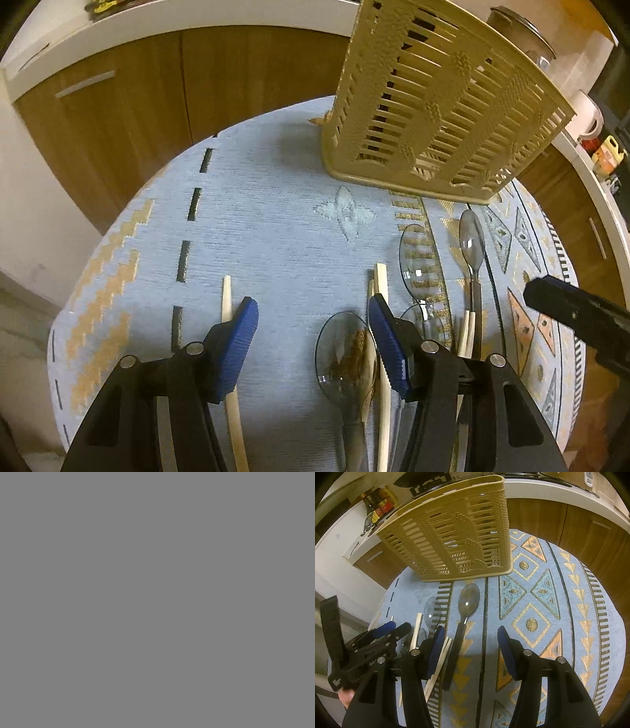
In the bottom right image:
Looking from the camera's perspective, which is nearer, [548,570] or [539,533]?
[548,570]

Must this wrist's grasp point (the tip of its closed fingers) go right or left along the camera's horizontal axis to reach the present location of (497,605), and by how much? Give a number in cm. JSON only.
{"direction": "right", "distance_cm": 3.7}

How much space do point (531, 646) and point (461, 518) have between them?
0.570 feet

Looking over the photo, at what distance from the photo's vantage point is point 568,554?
17.0 cm

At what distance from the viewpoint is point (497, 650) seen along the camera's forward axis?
0.15 m

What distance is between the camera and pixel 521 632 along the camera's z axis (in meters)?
0.15

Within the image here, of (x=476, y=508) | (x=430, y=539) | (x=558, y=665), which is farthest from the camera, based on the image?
(x=430, y=539)

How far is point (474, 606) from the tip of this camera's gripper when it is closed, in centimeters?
6.1

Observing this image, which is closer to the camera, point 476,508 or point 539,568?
point 476,508

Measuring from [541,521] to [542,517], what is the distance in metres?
0.02

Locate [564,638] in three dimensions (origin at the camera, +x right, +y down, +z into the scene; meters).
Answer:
(0.127, 0.052, 0.125)

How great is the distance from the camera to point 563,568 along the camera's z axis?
0.16 m

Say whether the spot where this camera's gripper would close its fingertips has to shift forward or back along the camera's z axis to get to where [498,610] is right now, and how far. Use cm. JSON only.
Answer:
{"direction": "forward", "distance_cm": 4.1}

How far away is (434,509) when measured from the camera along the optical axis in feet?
0.30

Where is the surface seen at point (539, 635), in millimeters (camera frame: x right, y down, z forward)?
(91, 47, 139)

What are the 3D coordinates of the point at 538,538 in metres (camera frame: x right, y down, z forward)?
(0.141, -0.131, 0.205)

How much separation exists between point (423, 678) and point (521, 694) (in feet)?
0.20

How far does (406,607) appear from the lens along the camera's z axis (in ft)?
0.74

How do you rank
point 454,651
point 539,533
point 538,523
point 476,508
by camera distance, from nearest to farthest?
point 476,508 → point 454,651 → point 538,523 → point 539,533

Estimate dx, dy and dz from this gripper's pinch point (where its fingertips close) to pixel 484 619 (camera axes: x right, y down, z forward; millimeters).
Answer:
(18, -9, 42)

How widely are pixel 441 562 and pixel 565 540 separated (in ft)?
1.52

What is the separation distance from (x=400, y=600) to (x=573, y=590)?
34.0cm

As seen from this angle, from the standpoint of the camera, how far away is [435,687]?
145mm

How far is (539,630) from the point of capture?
5.58 inches

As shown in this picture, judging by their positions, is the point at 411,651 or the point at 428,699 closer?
the point at 411,651

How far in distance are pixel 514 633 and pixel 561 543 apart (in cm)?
43.8

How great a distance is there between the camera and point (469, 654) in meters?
0.15
